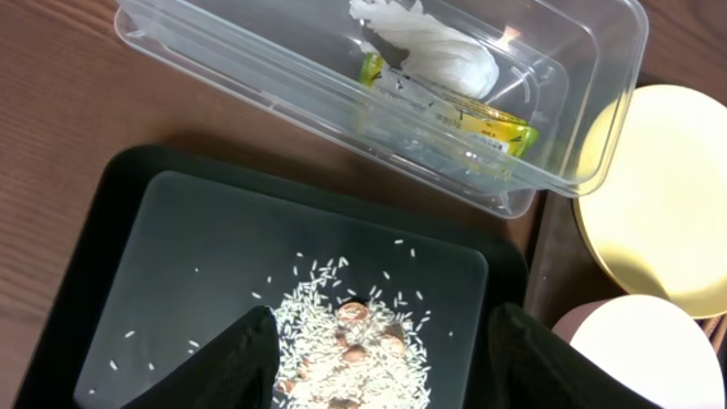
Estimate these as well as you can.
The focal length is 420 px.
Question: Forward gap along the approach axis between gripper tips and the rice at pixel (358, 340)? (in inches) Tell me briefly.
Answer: 5.3 inches in the pointing direction.

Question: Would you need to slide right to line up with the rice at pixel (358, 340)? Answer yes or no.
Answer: no

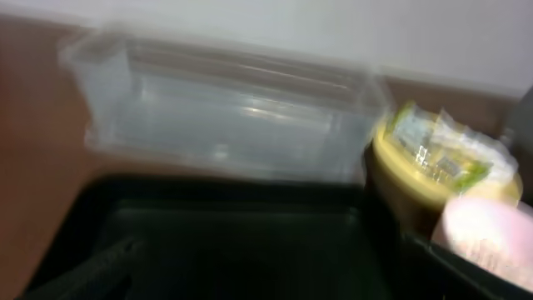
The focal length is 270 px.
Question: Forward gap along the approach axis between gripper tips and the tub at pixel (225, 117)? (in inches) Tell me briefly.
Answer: 11.1 inches in the pointing direction.

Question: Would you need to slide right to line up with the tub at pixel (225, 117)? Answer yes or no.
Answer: no

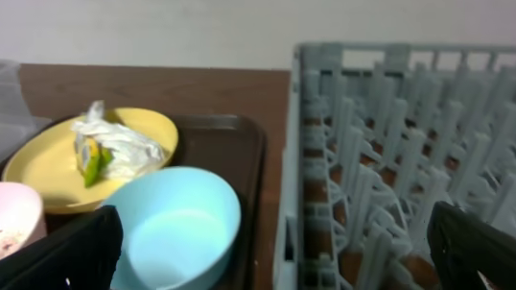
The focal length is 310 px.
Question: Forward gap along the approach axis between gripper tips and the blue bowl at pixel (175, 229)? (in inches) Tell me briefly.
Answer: 5.6 inches in the pointing direction.

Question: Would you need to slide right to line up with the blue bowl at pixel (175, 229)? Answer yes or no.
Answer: no

